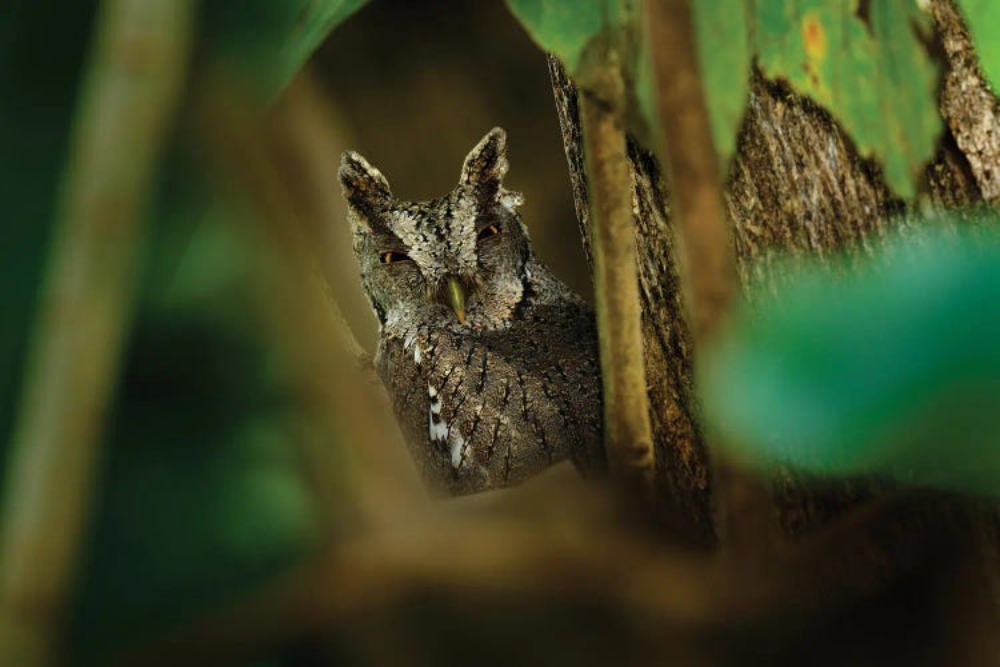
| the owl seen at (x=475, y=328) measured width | 77 mm |
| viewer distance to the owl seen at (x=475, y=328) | 551 mm |
